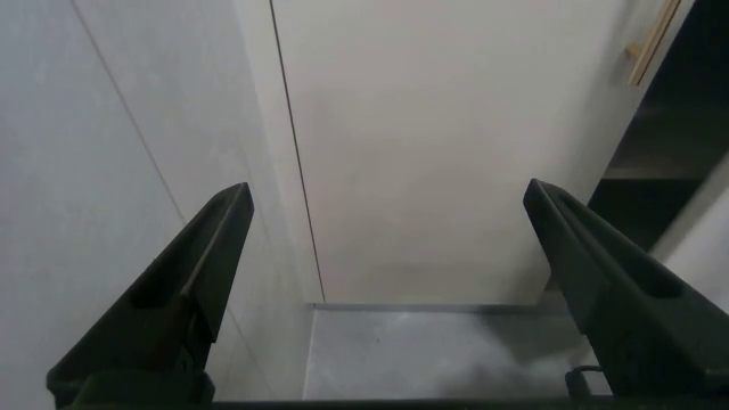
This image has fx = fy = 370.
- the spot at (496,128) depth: 42.5 centimeters
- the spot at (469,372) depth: 70.4 centimeters
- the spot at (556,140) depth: 43.6 centimeters
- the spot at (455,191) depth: 49.4 centimeters
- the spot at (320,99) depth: 39.7 centimeters
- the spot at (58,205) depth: 16.6 centimeters
